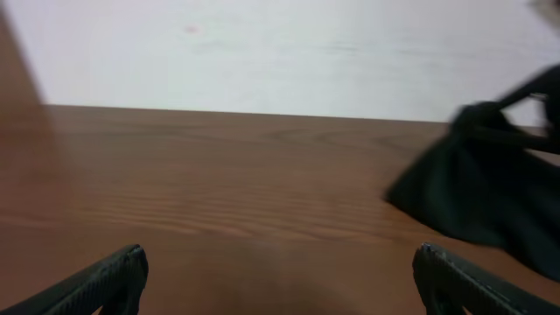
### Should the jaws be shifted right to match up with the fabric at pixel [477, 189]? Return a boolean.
true

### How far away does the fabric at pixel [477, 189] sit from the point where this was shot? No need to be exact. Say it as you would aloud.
thirty centimetres

